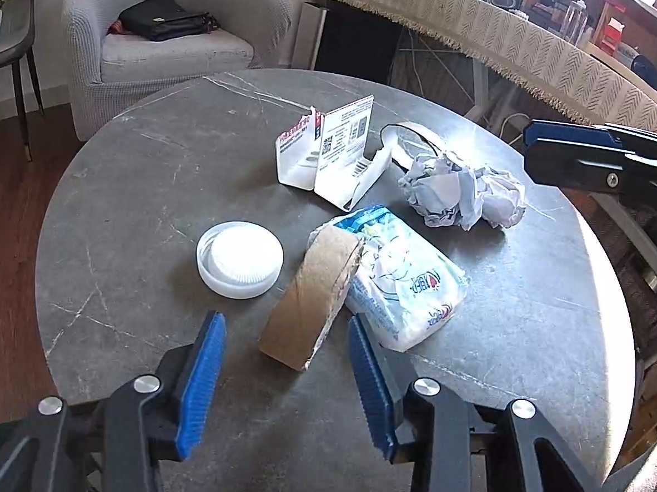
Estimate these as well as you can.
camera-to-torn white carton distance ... 208 mm.
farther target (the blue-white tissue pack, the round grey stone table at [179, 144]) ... The round grey stone table.
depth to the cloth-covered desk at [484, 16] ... 705 mm.
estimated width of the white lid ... 40 mm.
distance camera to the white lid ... 150 mm.
